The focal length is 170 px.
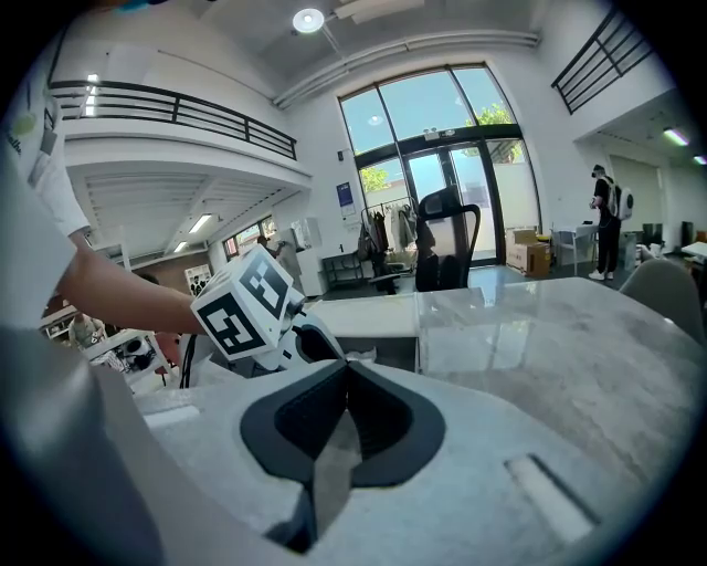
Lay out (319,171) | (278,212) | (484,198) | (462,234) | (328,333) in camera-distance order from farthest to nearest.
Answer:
(278,212) > (319,171) > (484,198) > (462,234) > (328,333)

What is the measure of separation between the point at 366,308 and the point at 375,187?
3.42 metres

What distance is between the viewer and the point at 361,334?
25.8 cm

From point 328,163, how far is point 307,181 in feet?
1.97

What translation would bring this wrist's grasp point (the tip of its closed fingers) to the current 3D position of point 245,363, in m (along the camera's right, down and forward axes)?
(-0.098, 0.030, 0.033)

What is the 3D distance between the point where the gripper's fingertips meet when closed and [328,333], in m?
0.14

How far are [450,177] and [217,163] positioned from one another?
3.78 metres

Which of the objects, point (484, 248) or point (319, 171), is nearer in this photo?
point (484, 248)

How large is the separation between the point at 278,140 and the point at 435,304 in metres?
4.16

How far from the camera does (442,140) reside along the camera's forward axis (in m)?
2.40

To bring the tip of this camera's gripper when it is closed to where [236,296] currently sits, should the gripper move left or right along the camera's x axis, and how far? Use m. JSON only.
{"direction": "left", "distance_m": 0.078}

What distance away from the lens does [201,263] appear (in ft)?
14.49

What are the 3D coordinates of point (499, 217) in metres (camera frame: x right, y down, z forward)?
(2.790, -1.176, 2.423)

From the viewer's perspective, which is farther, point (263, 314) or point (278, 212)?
point (278, 212)

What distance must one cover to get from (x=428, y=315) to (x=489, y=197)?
3.54 metres

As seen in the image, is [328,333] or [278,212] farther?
[278,212]

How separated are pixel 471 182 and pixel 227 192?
15.715 ft

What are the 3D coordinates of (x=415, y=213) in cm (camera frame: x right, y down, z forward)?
(120.5, -123.5, 290.3)

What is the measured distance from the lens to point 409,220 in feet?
8.87

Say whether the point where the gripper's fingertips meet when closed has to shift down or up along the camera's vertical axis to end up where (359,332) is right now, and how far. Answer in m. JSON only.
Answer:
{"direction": "down", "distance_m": 0.032}

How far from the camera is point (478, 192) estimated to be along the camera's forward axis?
2496 mm

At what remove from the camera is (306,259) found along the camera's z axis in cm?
330.4

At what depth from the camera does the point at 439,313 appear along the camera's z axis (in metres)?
0.39

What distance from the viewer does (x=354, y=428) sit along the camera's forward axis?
0.511 feet

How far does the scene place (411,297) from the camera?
0.34 m

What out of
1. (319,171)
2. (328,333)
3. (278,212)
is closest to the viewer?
(328,333)

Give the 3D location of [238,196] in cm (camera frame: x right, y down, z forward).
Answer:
(-250.7, -183.9, 303.6)
